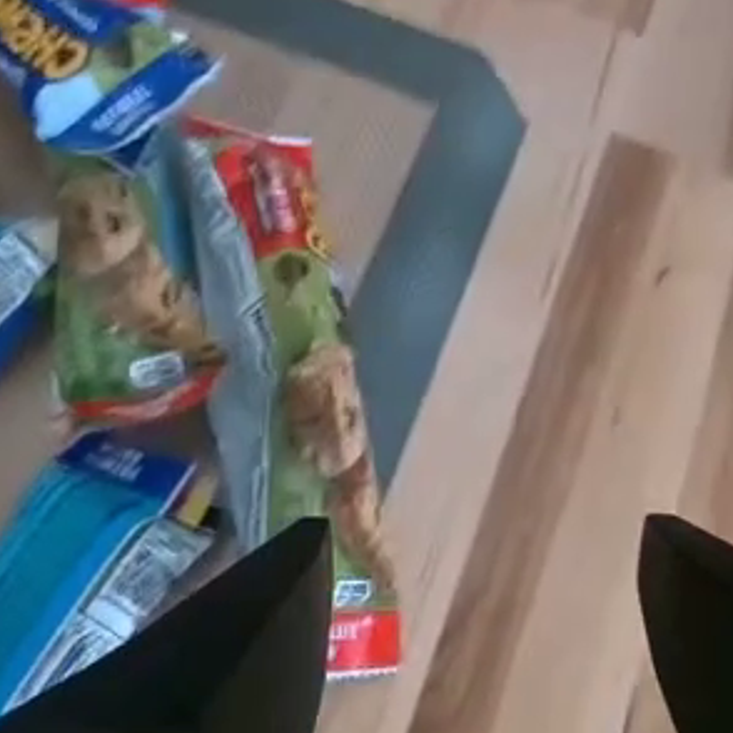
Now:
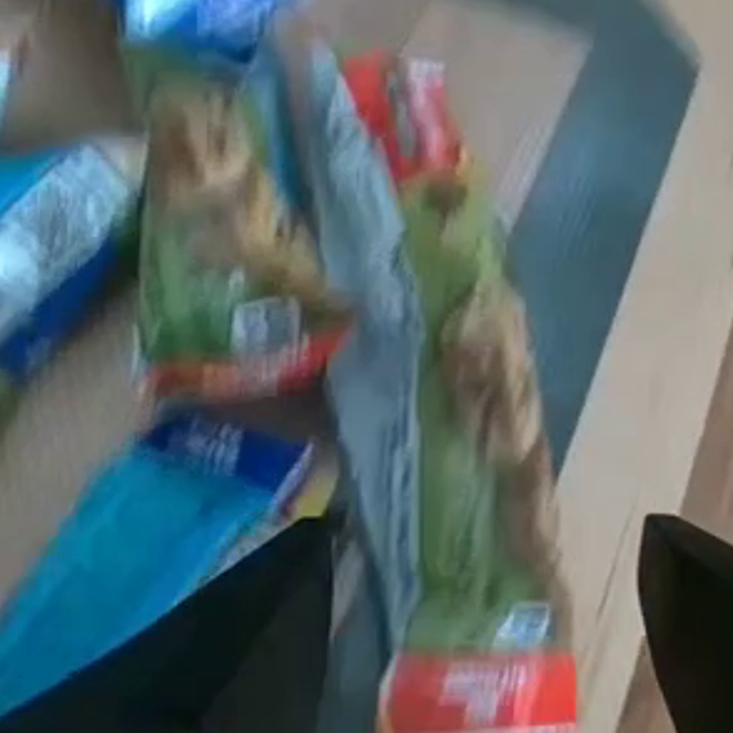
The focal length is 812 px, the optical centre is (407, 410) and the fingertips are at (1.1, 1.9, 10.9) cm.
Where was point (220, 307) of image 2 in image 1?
[120, 359]
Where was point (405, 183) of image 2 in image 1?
[262, 257]
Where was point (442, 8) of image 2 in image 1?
[310, 78]
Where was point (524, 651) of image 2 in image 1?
[353, 614]
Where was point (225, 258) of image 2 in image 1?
[123, 320]
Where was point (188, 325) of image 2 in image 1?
[95, 374]
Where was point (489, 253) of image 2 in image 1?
[324, 317]
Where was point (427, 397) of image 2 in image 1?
[275, 428]
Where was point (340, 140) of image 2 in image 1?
[214, 217]
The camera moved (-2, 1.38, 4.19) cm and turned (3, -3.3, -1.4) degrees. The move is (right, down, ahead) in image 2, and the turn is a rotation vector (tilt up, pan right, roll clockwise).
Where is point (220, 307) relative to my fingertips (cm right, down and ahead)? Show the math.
Match in image 1: (120, 359)
Lens distortion: small
With the camera's turn undone = (120, 359) rotated by (-3, 3.3, 1.4) degrees = (173, 396)
Parallax in y = 396 - 307 = 89 px
Pixels from centre = 396 - 410 = -14 px
Depth = (focal length × move down - pixels from centre × move ahead) / parallax = (812 × 1.38 - (-14) × 4.19) / 89 = (1120.56 - (-58.66)) / 89 = 1179.22 / 89 = 13.2 cm
Right of the camera = (x - centre x) × depth / focal length = (220 - 407) × 13.2 / 812 = -3.0 cm
Down from the camera = (y - centre y) × depth / focal length = (307 - 410) × 13.2 / 812 = -1.7 cm
Offset = (right, down, depth) - fingertips = (-3.0, -1.7, 13.2) - (1.1, 1.9, 10.9) = (-4.1, -3.6, 2.3) cm
Between the fingers? no
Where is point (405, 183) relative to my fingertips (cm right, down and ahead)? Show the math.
Match in image 1: (262, 257)
Lens distortion: small
With the camera's turn undone = (262, 257) rotated by (-3, 3.3, 1.4) degrees = (314, 299)
Parallax in y = 299 - 183 = 116 px
Pixels from centre = 299 - 410 = -111 px
Depth = (focal length × move down - pixels from centre × move ahead) / parallax = (812 × 1.38 - (-111) × 4.19) / 116 = (1120.56 - (-465.09)) / 116 = 1585.65 / 116 = 13.7 cm
Right of the camera = (x - centre x) × depth / focal length = (405 - 407) × 13.7 / 812 = 0.0 cm
Down from the camera = (y - centre y) × depth / focal length = (183 - 410) × 13.7 / 812 = -3.8 cm
Offset = (right, down, depth) - fingertips = (0.0, -3.8, 13.7) - (1.1, 1.9, 10.9) = (-1.1, -5.7, 2.8) cm
Between the fingers? no
